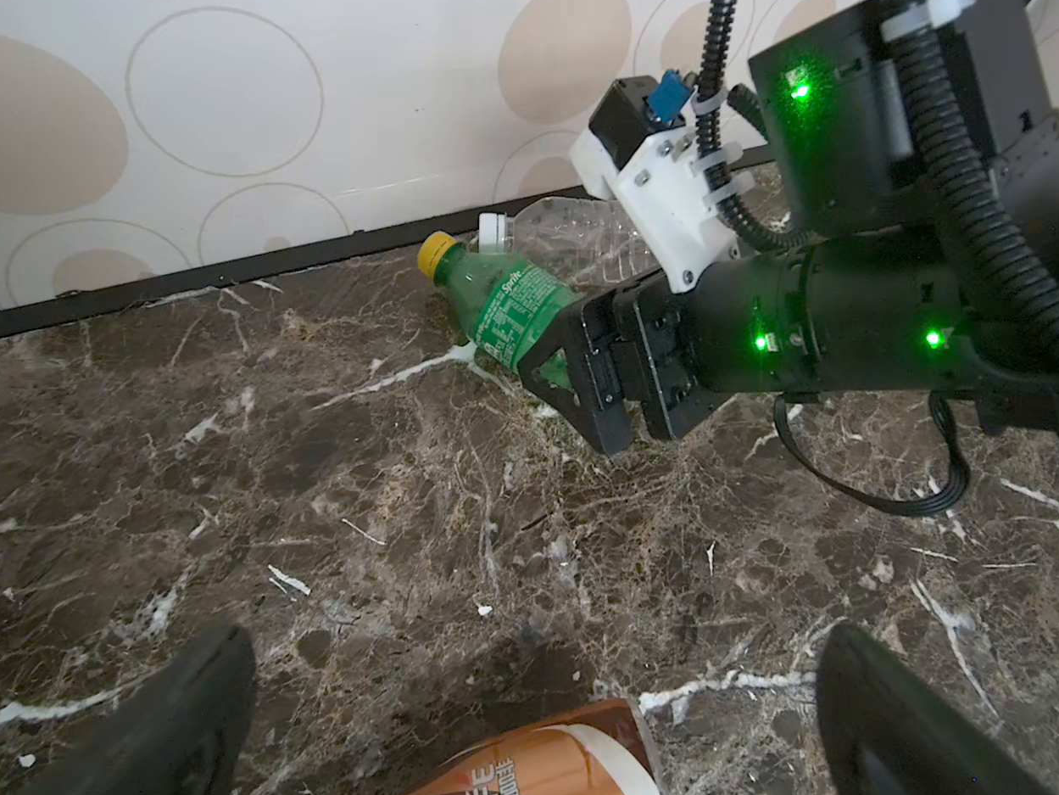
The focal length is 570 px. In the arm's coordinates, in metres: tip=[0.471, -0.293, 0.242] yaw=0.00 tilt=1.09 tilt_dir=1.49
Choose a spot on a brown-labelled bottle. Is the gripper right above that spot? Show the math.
Brown-labelled bottle: pixel (520, 787)
Where the gripper would land: (463, 733)
Gap right in the picture ≈ 0.021 m
Gap up in the picture ≈ -0.019 m
Picture right, in the arm's axes = (cos(yaw), sin(yaw)) = (cos(0.00), sin(0.00)) = (1.000, 0.000)
Picture up, in the arm's axes = (-sin(yaw), cos(yaw)) = (0.000, 1.000)
Move = gap right * picture right + gap up * picture up = 0.021 * (1.000, 0.000) + (-0.019) * (0.000, 1.000) = (0.021, -0.019) m
Goal = tip + move = (0.471, -0.293) + (0.021, -0.019) = (0.492, -0.312) m
Length of the move = sqrt(0.021^2 + (-0.019)^2) = 0.028 m
Lined up (within 0.02 m)? 0.028 >= 0.02, so no
